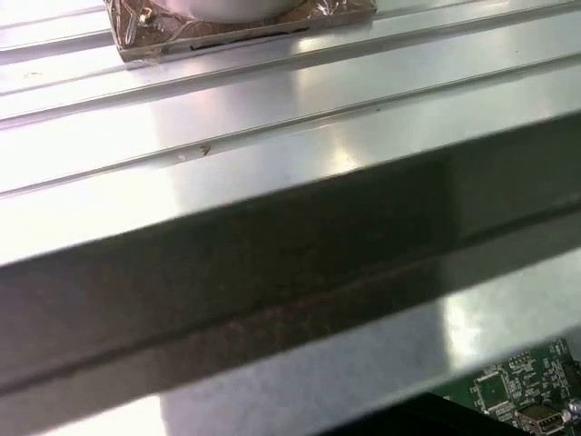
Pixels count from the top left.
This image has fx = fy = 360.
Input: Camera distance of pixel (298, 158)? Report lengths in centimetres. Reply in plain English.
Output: From the viewpoint of this photo, pixel (298, 158) is 21.8 centimetres away.
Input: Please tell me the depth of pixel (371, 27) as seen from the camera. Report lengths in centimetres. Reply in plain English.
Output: Pixel (371, 27) sits 23.4 centimetres from the camera.
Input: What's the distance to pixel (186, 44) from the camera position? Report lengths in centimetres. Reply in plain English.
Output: Pixel (186, 44) lies at roughly 21.1 centimetres from the camera.
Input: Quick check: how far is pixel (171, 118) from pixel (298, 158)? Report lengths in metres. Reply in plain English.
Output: The real-world distance between pixel (171, 118) and pixel (298, 158) is approximately 0.078 metres.
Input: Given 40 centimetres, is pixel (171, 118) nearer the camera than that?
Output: Yes
